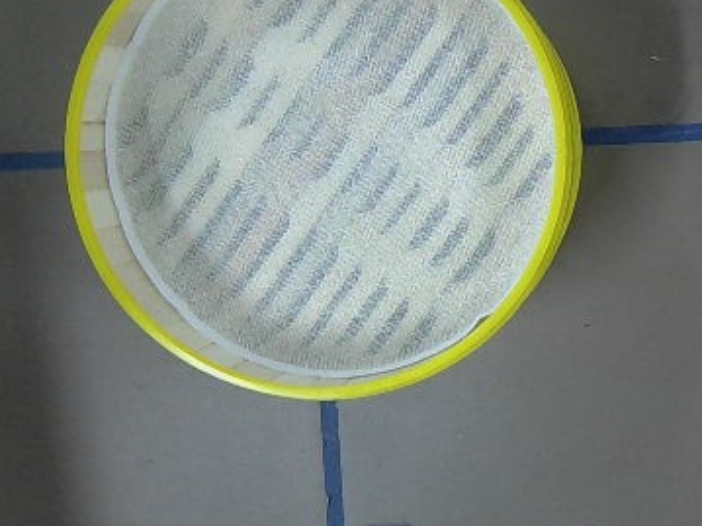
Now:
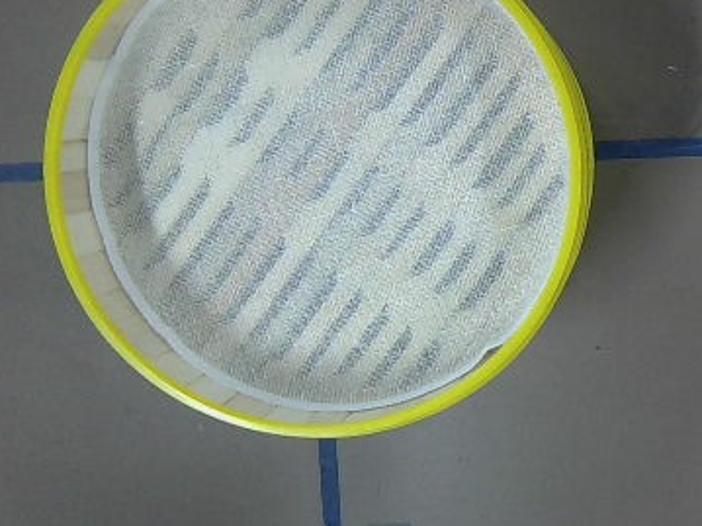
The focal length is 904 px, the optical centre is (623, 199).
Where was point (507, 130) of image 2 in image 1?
[497, 112]
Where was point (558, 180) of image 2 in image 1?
[545, 159]
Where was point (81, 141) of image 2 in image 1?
[100, 123]
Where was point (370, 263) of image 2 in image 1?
[370, 237]
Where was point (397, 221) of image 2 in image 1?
[395, 198]
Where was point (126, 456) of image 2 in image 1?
[137, 431]
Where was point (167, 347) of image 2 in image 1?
[179, 316]
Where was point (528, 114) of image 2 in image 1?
[518, 96]
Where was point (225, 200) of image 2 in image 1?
[234, 179]
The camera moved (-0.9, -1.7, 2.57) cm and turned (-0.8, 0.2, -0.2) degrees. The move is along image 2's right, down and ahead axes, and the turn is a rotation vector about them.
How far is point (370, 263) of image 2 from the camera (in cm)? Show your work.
In image 1: (370, 237)
Lens distortion: small
Corrected for the turn = (370, 237) rotated by (0.8, -0.2, 0.2) degrees = (367, 224)
Shift in y = 224 - 263 = -39 px
Pixels from centre = 224 - 199 = 25 px
Depth = (focal length * move down - pixels from centre * move ahead) / shift = (904 * (-1.7) - 25 * 2.57) / (-39) = (-1536.8 - 64.25) / (-39) = -1601.05 / (-39) = 41.1 cm
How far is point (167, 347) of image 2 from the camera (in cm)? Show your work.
In image 1: (179, 316)
Lens distortion: small
Corrected for the turn = (179, 316) rotated by (0.8, -0.2, 0.2) degrees = (175, 302)
Shift in y = 302 - 347 = -45 px
Pixels from centre = 302 - 199 = 103 px
Depth = (focal length * move down - pixels from centre * move ahead) / shift = (904 * (-1.7) - 103 * 2.57) / (-45) = (-1536.8 - 264.71) / (-45) = -1801.51 / (-45) = 40.0 cm
